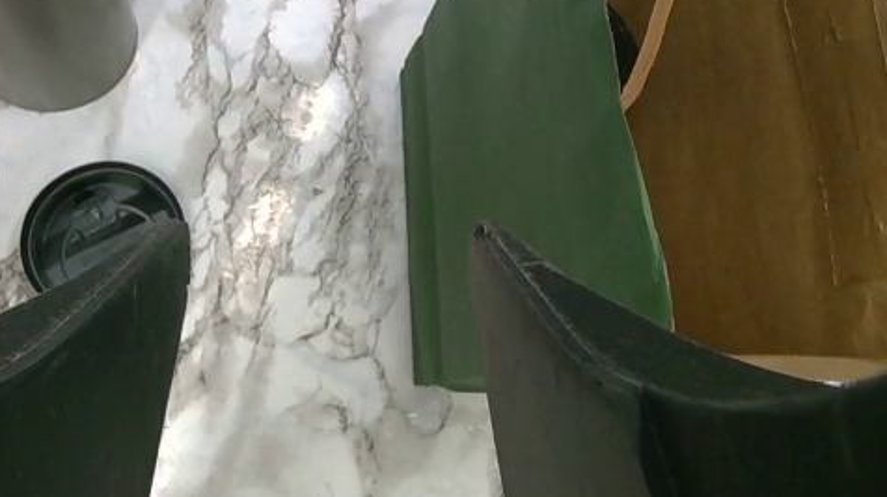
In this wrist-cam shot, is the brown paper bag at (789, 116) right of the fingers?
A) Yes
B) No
A

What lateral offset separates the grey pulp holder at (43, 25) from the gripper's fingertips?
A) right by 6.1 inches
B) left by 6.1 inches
B

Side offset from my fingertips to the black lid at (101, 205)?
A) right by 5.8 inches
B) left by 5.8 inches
B

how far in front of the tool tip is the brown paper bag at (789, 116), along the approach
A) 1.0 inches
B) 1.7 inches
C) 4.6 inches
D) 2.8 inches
C

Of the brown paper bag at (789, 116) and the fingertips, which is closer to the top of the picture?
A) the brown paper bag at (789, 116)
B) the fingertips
A

